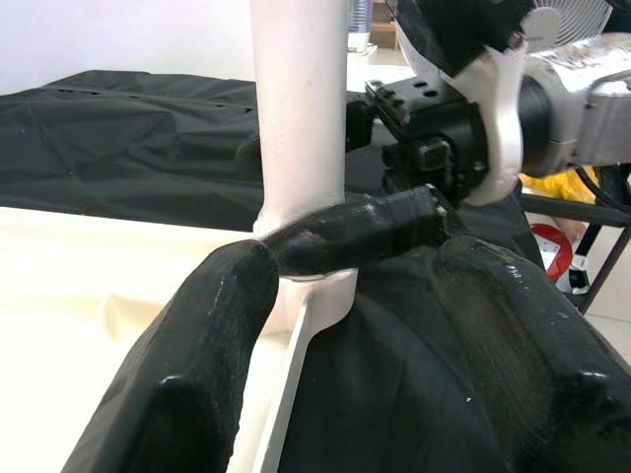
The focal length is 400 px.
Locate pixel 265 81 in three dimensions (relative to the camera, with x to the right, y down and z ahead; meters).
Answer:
(-0.019, -0.059, 0.153)

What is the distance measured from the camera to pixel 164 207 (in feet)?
1.033

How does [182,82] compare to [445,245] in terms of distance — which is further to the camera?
[182,82]

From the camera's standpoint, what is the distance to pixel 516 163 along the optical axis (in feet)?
0.538

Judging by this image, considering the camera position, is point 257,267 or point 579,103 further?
point 579,103

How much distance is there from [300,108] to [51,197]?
267 mm

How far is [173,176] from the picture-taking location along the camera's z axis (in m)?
0.356

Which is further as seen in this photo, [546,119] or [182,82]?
[182,82]

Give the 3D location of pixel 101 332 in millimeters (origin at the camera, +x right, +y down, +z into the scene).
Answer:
(-107, 48, 199)

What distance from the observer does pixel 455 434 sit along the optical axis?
17.2 cm

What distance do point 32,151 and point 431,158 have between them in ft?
1.231

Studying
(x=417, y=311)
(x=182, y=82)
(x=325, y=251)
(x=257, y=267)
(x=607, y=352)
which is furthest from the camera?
(x=182, y=82)

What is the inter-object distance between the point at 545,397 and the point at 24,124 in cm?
48.5

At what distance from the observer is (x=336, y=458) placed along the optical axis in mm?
165

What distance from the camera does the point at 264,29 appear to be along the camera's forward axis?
0.143 metres

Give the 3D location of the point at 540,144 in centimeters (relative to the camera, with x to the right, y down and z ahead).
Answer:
(10.0, -4.2, 17.9)

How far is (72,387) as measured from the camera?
0.180 m

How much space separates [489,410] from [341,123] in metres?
0.125

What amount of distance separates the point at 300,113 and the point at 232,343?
0.360ft

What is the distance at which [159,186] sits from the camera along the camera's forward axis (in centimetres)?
34.1

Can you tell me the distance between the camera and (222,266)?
8.0 centimetres

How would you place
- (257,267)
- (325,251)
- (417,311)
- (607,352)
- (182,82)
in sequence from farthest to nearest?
1. (182,82)
2. (417,311)
3. (325,251)
4. (257,267)
5. (607,352)

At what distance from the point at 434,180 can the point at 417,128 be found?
2.4 cm
